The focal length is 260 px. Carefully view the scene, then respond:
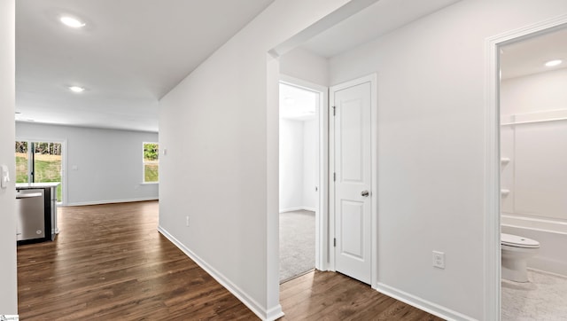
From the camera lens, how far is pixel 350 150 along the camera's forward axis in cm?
278

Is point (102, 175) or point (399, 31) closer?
point (399, 31)

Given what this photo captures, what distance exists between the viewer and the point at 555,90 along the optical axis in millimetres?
3256

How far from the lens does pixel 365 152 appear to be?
8.64 feet

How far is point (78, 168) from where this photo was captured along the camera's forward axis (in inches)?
308

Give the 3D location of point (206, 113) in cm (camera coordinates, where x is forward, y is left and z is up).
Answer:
(297, 88, 53)

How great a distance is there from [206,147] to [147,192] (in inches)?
288

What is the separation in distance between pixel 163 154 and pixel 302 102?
2.75m

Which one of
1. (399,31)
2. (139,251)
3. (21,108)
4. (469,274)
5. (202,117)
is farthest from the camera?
(21,108)

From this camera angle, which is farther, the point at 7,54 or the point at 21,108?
the point at 21,108

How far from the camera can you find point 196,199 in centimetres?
324

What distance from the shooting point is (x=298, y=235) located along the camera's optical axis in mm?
4449

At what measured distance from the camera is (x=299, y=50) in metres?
2.76

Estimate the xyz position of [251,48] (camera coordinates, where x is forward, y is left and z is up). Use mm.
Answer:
(2211, 277, 960)

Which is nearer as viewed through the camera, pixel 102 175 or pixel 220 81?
pixel 220 81

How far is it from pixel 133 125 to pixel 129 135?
4.34 ft

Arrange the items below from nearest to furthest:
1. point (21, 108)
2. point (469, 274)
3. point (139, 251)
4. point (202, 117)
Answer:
1. point (469, 274)
2. point (202, 117)
3. point (139, 251)
4. point (21, 108)

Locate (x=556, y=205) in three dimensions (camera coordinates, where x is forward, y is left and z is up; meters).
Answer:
(3.12, -3.30, -0.54)

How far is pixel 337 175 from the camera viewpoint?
9.59ft

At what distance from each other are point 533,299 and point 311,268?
208 centimetres

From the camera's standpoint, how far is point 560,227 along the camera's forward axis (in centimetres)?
308

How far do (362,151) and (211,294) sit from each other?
2.02 meters

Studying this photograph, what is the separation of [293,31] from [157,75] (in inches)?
97.7
